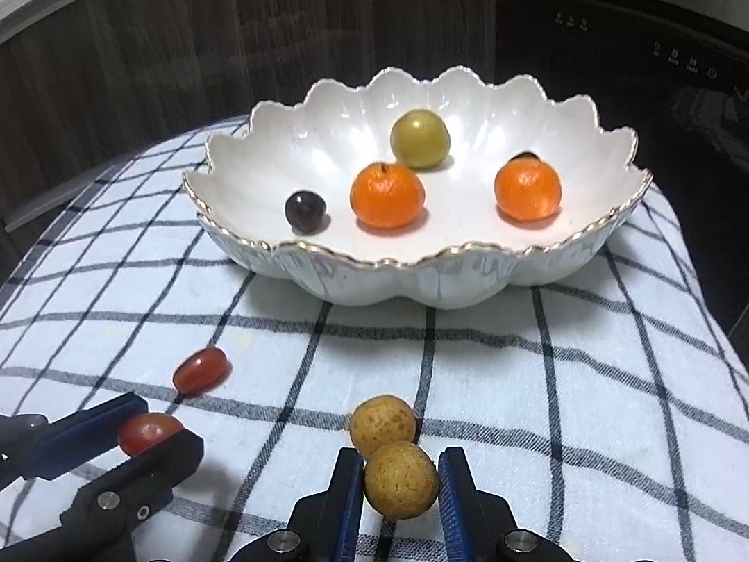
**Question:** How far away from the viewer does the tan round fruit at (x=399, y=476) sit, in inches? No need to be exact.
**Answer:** 5 inches or so.

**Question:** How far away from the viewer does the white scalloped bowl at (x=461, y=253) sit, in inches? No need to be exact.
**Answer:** 6 inches or so.

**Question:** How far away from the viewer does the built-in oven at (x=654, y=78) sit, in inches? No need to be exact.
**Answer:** 15 inches or so.

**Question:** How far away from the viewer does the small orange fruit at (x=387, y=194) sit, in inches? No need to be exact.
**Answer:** 10 inches or so.

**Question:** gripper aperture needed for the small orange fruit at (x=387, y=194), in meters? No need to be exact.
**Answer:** Probably around 0.05 meters.

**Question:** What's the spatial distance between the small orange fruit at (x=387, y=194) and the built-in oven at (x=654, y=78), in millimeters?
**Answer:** 417 millimeters

